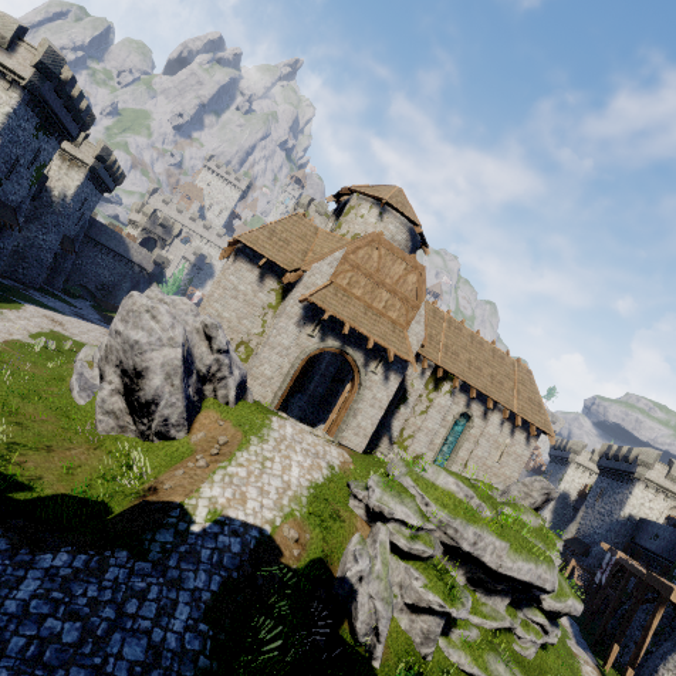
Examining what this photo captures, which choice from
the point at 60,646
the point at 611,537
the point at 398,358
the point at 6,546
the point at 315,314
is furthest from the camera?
the point at 611,537

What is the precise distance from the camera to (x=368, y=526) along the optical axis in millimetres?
15192

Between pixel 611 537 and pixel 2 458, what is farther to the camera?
pixel 611 537

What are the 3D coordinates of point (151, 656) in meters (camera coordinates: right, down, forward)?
(-3.31, 5.67, 7.93)

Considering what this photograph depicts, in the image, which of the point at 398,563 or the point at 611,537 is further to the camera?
the point at 611,537

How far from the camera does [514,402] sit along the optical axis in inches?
1061

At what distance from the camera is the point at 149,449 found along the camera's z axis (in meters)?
15.4

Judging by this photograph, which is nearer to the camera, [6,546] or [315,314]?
[6,546]

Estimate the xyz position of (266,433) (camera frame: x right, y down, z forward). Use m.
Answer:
(-2.63, 3.54, 16.63)

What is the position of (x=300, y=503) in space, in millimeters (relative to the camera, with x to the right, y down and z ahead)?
(-1153, 5108, 13870)

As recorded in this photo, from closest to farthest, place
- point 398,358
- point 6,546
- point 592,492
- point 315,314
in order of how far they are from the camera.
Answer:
point 6,546 → point 315,314 → point 398,358 → point 592,492

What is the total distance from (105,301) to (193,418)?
58022mm

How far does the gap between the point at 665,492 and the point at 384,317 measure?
43820mm

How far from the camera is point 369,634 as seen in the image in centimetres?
1240

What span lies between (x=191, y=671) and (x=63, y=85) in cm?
3872

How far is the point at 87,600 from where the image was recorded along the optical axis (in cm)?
831

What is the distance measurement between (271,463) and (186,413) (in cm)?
349

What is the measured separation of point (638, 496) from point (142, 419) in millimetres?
51177

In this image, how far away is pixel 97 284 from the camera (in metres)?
67.4

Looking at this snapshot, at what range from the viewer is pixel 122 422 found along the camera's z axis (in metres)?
15.9

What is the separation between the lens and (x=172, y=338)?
14818 mm

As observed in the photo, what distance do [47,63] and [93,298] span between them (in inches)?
1591

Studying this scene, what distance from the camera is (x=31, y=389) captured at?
17.8m
